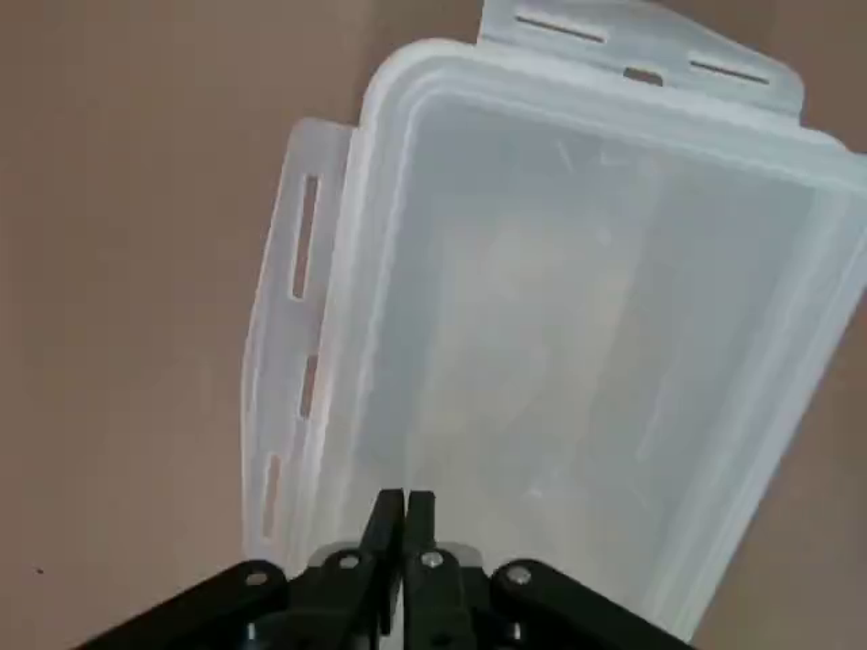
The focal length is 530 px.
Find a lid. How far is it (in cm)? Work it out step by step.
Position in the image: (569, 297)
Endpoints: (265, 252), (834, 349)
Apparent size = √((834 − 265)² + (349 − 252)²) = 577 px
Real size ≈ 30.0 cm
Depth = focal length × real size ÷ apparent size = 530 × 30.0 ÷ 577 = 27.6 cm
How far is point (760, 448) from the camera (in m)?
0.304
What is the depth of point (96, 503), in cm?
31.4
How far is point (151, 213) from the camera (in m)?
0.258
